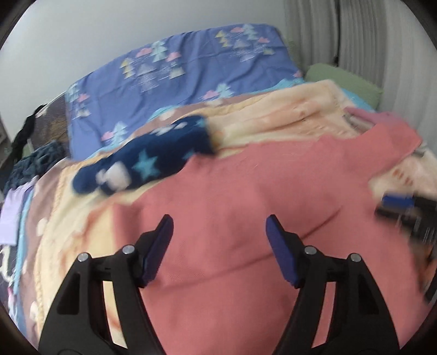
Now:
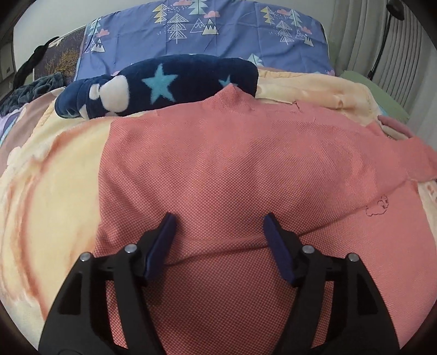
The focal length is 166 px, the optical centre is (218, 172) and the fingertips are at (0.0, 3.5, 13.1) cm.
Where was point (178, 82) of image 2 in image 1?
[159, 161]
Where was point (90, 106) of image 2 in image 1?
[99, 188]
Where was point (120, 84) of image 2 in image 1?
[119, 170]
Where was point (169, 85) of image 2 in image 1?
[153, 165]
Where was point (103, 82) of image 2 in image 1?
[105, 169]
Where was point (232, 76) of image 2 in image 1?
[194, 147]
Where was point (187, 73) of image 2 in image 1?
[163, 152]
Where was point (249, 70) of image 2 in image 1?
[203, 139]
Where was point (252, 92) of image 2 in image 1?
[213, 150]
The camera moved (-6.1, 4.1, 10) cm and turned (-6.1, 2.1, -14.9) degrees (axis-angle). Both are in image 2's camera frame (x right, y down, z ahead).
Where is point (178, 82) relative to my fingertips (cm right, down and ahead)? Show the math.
Match in image 1: (159, 161)
Lens distortion: too large to triangulate
Depth by eye ~ 19.7 cm
Right of the camera ~ -5.5 cm
Down from the camera ~ -12.2 cm
From the fingertips = (right, down, depth) - fingertips = (-5.5, -12.2, 19.7) - (0.0, 3.5, 13.1) = (-5.5, -15.7, 6.6) cm
Between the fingers? no
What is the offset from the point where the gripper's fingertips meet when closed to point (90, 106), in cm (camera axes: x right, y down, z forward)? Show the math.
Match in image 1: (99, 188)
Lens distortion: too large to triangulate
Depth by eye ~ 19.7 cm
Right of the camera ~ -21.3 cm
Down from the camera ~ -10.9 cm
From the fingertips = (right, down, depth) - fingertips = (-21.3, -10.9, 19.7) - (0.0, 3.5, 13.1) = (-21.3, -14.4, 6.6) cm
Between the fingers? no
